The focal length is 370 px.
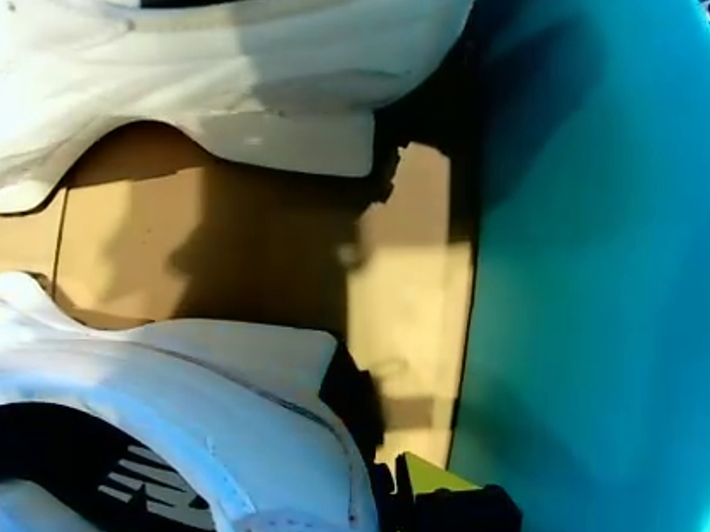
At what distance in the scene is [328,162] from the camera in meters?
0.150

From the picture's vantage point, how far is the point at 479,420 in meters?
0.139

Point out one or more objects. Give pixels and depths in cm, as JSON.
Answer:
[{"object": "teal cardboard shoebox", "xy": [600, 274], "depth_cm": 8.6}]

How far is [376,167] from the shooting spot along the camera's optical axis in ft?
0.545

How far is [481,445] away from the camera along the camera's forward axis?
5.28 inches

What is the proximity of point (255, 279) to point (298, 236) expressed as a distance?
0.087ft

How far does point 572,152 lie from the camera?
0.104 metres

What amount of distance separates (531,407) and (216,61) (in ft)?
0.480

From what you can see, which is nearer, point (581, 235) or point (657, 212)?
point (657, 212)

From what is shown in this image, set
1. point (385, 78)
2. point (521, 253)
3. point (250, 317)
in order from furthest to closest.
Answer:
point (250, 317) > point (521, 253) > point (385, 78)

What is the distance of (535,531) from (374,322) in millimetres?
108

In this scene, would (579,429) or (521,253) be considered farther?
(521,253)

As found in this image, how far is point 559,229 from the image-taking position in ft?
0.357

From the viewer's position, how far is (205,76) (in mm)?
92

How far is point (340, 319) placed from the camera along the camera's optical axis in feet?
0.517

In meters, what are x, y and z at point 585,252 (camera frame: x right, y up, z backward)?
(0.069, 0.006, -0.094)

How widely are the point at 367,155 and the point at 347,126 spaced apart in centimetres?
2.0

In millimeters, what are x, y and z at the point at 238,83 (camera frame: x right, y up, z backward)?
(-35, 57, -97)
